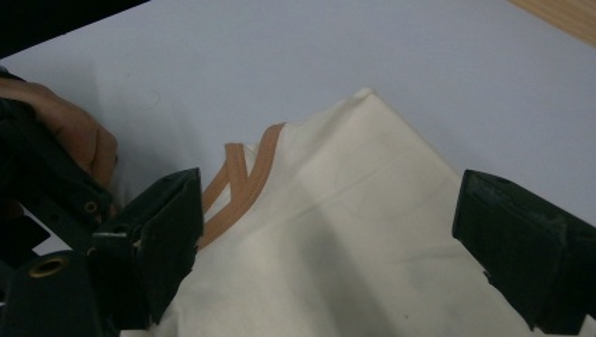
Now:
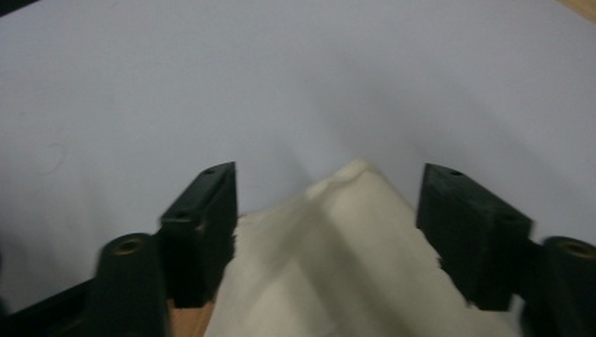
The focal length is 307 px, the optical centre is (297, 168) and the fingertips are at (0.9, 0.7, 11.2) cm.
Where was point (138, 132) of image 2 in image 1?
[213, 84]
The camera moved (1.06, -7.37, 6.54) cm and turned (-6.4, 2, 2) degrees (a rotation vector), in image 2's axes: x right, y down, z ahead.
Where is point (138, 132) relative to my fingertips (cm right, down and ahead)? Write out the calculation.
In image 1: (213, 84)
Lens distortion: small
Corrected for the turn = (213, 84) rotated by (6.4, -2, -2) degrees = (194, 48)
Parallax in y = 48 - 132 = -84 px
Pixels from centre = 48 - 168 = -120 px
Depth = (focal length × move down - pixels from centre × move ahead) / parallax = (307 × (-7.37) - (-120) × 6.54) / (-84) = (-2262.59 - (-784.8)) / (-84) = -1477.79 / (-84) = 17.6 cm
Right of the camera = (x - centre x) × depth / focal length = (138 - 297) × 17.6 / 307 = -9.1 cm
Down from the camera = (y - centre y) × depth / focal length = (132 - 168) × 17.6 / 307 = -2.1 cm
From the fingertips = (right, down, depth) - fingertips = (-9.1, -2.1, 17.6) - (0.9, 0.7, 11.2) = (-10.0, -2.8, 6.4) cm
Is that point where the fingertips would close? no
